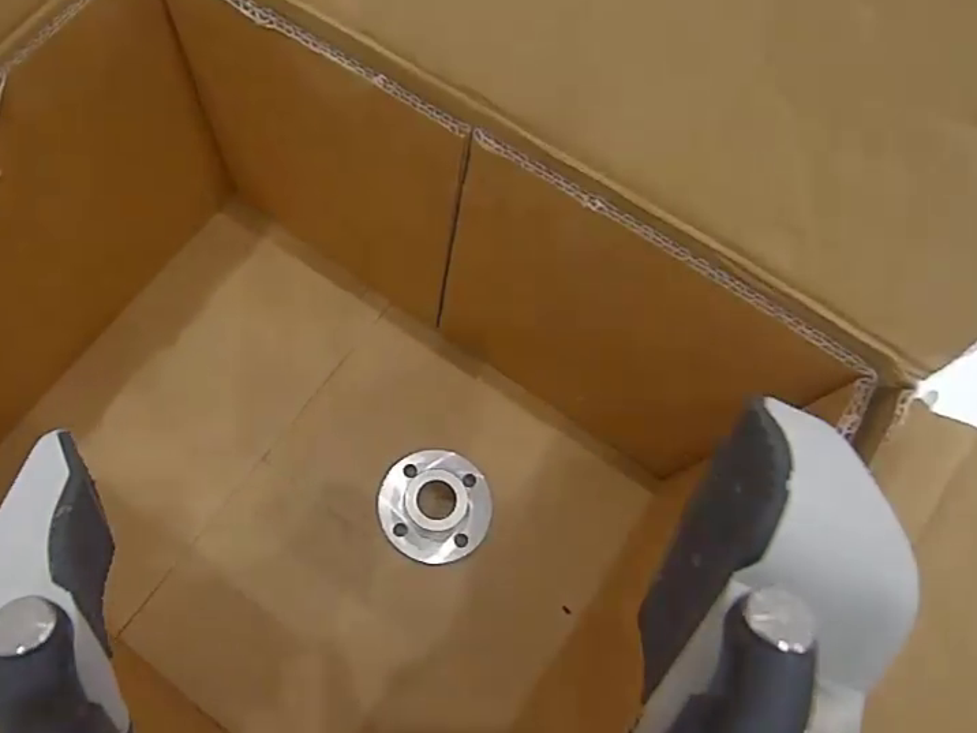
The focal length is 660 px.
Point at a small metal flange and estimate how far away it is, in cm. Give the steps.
Pixel: (434, 497)
Edges: (434, 449), (434, 564)
Span in pixels = 564 - 449 = 115 px
Physical span: about 5.7 cm
Depth = focal length * physical span / span in pixels = 660 * 5.7 / 115 = 32.7 cm
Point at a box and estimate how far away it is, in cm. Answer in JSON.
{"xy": [531, 97], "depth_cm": 19.6}
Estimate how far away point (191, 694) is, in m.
0.307
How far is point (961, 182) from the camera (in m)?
0.151
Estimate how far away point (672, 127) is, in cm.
18.0
